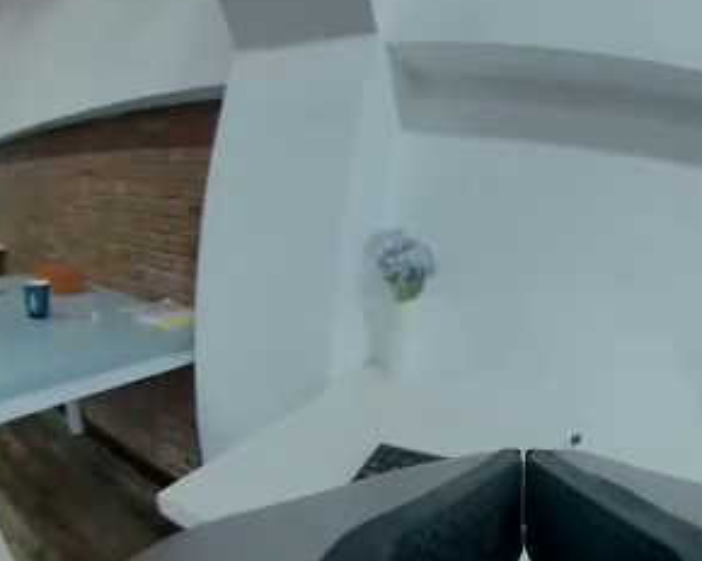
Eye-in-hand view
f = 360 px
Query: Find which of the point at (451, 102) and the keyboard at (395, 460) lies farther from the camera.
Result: the point at (451, 102)
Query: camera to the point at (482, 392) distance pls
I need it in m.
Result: ~0.736 m
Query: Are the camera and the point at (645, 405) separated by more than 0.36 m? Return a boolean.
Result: true
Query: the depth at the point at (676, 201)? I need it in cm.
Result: ~55.9 cm
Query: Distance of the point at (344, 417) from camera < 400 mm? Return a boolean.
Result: false
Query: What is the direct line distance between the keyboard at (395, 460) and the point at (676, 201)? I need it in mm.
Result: ~764 mm
